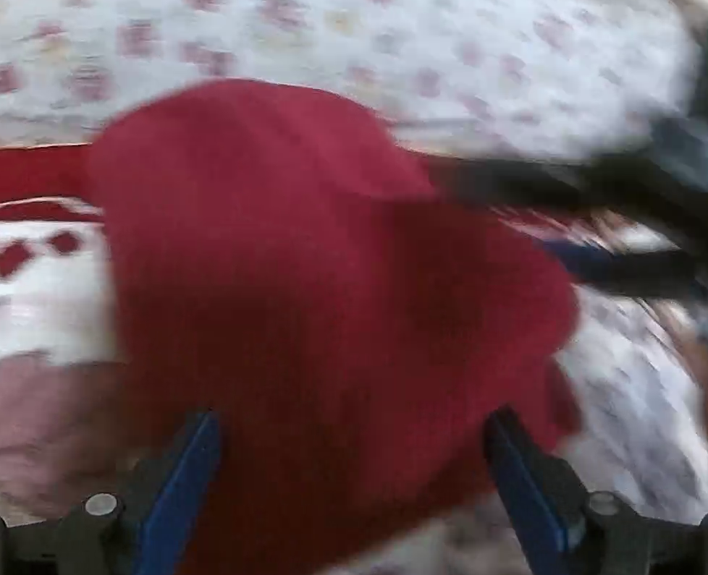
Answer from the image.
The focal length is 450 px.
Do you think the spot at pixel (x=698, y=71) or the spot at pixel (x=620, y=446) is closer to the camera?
the spot at pixel (x=620, y=446)
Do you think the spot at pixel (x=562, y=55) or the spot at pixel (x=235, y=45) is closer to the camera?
the spot at pixel (x=235, y=45)
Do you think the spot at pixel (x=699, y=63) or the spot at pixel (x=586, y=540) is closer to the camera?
the spot at pixel (x=586, y=540)
